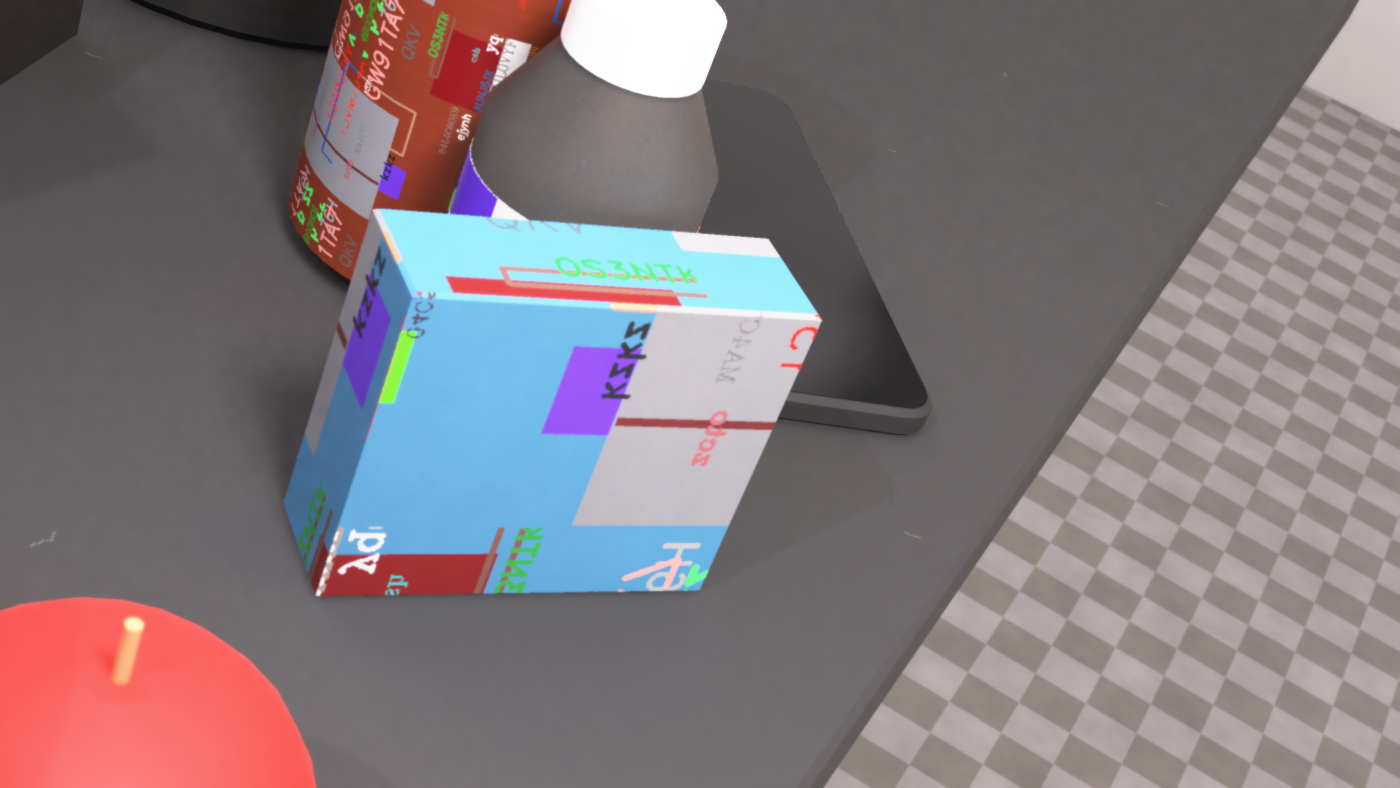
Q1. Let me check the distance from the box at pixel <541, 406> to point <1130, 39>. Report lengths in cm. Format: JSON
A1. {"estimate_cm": 46.0}

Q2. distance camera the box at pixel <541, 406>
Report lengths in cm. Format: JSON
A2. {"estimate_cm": 40.3}

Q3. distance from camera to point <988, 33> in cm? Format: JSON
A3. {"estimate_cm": 75.8}

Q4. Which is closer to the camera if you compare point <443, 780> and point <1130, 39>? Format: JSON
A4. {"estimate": "point <443, 780>"}

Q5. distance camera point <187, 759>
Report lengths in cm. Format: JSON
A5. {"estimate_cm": 29.1}

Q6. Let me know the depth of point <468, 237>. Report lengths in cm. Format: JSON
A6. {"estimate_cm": 39.5}

